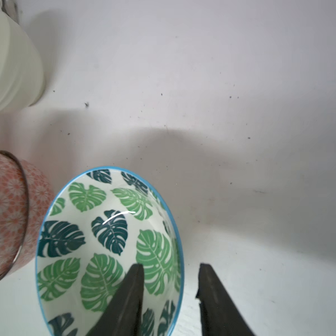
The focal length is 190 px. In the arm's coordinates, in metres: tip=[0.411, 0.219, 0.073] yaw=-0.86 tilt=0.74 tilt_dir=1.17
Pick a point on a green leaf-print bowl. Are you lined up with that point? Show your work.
Green leaf-print bowl: pixel (106, 232)
Where the gripper would land if it went straight down: (176, 267)
Gap right in the picture ≈ -0.081 m
Gap up in the picture ≈ 0.009 m
Picture right, in the arm's axes = (cos(yaw), sin(yaw)) = (cos(-0.86), sin(-0.86)) = (0.652, -0.758)
Picture up, in the arm's axes = (-sin(yaw), cos(yaw)) = (0.758, 0.652)
Move = gap right × picture right + gap up × picture up = -0.081 × (0.652, -0.758) + 0.009 × (0.758, 0.652) = (-0.046, 0.067) m
Target = tip + move = (0.411, 0.219) + (-0.046, 0.067) = (0.365, 0.286) m
Length of the move = √((-0.046)² + 0.067²) = 0.081 m
Lined up (within 0.02 m)? 0.081 ≥ 0.02, so no
